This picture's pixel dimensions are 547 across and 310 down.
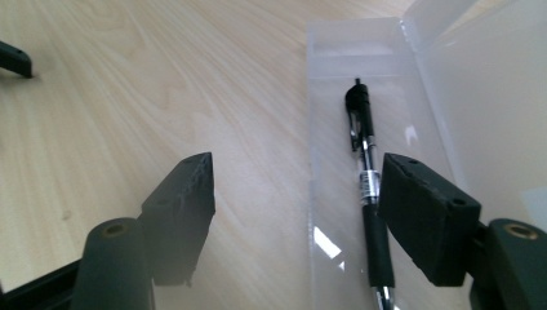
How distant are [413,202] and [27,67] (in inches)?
12.14

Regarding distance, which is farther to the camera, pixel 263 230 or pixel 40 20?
pixel 40 20

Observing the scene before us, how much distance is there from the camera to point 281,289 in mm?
138

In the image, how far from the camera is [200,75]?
8.95 inches

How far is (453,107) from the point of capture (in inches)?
7.35

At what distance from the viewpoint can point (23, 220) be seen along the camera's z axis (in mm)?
172

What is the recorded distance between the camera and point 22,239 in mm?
165

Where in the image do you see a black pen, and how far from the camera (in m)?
(370, 194), 0.150 m

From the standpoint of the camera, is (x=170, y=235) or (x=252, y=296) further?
(x=252, y=296)

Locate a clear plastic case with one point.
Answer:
(361, 78)

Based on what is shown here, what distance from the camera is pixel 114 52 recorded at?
0.256 m

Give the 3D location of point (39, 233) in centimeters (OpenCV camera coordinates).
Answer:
(-14.0, 4.7, 16.7)

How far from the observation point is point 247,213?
16.1cm

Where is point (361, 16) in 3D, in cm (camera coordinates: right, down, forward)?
(7.9, -12.3, 24.8)

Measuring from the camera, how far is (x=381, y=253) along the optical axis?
0.134 meters

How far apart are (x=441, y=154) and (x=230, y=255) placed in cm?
13.8

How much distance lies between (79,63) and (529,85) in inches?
14.12

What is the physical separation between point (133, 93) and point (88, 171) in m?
0.071
